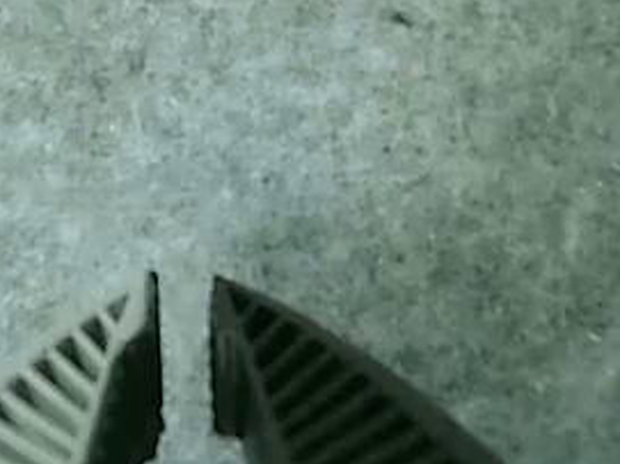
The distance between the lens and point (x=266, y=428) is 9.9 centimetres.
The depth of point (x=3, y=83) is 16.3 centimetres.
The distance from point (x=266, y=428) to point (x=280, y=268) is 5.7 centimetres.
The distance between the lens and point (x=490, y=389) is 15.0 centimetres.
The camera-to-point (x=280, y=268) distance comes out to 15.5 centimetres.
